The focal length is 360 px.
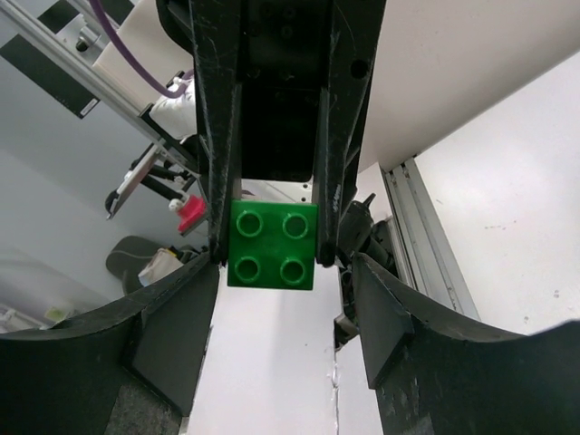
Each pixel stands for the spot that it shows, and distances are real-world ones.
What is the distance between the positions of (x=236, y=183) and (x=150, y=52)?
662 millimetres

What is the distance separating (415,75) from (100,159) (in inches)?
83.36

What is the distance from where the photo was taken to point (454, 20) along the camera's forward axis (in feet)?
2.02

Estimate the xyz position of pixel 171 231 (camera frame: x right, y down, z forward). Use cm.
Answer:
(-96.2, 12.7, 270.4)

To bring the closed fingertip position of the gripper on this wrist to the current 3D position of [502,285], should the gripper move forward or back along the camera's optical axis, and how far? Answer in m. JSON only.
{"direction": "forward", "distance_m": 0.274}

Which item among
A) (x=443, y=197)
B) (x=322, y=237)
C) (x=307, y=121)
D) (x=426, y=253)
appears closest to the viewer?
(x=322, y=237)

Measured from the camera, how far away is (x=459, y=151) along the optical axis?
63.0 centimetres

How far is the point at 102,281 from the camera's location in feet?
8.65

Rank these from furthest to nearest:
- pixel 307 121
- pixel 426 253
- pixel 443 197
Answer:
pixel 443 197, pixel 426 253, pixel 307 121

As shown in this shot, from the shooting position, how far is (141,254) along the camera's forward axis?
263.8 centimetres

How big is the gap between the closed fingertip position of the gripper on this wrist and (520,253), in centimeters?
39.8

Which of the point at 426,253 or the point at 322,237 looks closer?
the point at 322,237

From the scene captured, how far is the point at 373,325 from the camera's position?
0.342ft

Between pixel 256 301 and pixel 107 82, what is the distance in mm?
542

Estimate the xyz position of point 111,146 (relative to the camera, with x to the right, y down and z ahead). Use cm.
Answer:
(-113.8, -41.9, 215.9)

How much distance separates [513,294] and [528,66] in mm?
470

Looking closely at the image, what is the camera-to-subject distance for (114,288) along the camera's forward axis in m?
2.68

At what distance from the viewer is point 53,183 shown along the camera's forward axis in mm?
2267

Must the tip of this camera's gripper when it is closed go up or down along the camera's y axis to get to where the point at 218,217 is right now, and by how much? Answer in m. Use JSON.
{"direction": "up", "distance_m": 0.018}

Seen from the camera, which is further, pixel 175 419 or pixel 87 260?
pixel 87 260

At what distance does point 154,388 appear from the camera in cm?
8.4

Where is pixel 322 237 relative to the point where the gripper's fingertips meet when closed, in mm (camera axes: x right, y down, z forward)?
(14, -11, -25)

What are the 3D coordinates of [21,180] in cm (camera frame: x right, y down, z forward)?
(-175.3, -21.6, 222.6)

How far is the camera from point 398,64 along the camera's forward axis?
2.183 feet

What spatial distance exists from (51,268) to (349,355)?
2736 mm

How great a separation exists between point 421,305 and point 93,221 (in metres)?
2.77

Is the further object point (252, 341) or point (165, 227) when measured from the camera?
point (165, 227)
